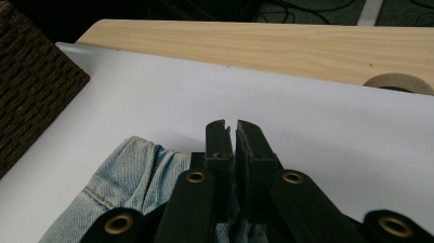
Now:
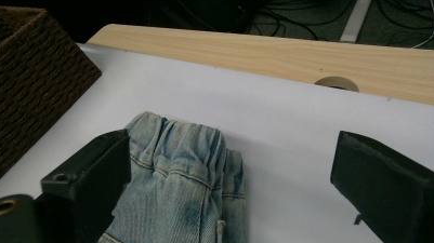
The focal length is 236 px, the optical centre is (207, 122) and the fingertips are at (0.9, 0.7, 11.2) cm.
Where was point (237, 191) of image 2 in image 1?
out of view
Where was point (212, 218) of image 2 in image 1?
out of view
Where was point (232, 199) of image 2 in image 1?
out of view
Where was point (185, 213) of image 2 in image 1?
out of view
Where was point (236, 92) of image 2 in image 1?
[258, 99]
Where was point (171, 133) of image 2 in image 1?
[169, 170]
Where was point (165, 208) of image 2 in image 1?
out of view
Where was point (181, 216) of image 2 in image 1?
out of view
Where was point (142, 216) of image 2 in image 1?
out of view
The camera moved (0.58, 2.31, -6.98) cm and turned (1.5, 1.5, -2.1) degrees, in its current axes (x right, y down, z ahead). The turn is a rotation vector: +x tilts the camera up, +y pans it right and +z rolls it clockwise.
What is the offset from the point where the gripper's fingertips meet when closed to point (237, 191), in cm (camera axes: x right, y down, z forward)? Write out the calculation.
Match in image 1: out of view, so can't triangulate
Depth by eye ≈ 19.7 cm
Right of the camera = (x − centre x) × depth ÷ focal length = (237 − 207) × 19.7 ÷ 236 = 2.5 cm
Down from the camera = (y − centre y) × depth ÷ focal length = (191 − 122) × 19.7 ÷ 236 = 5.8 cm
Offset = (right, down, depth) − fingertips = (2.5, 5.8, 19.7) − (0.9, 0.7, 11.2) = (1.6, 5.1, 8.5) cm
Between the fingers? no
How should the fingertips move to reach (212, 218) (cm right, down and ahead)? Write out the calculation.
Match in image 1: out of view, so can't triangulate
Depth by eye ≈ 17.1 cm
Right of the camera = (x − centre x) × depth ÷ focal length = (212 − 207) × 17.1 ÷ 236 = 0.4 cm
Down from the camera = (y − centre y) × depth ÷ focal length = (218 − 122) × 17.1 ÷ 236 = 7.0 cm
Offset = (right, down, depth) − fingertips = (0.4, 7.0, 17.1) − (0.9, 0.7, 11.2) = (-0.5, 6.3, 5.9) cm
Between the fingers? no
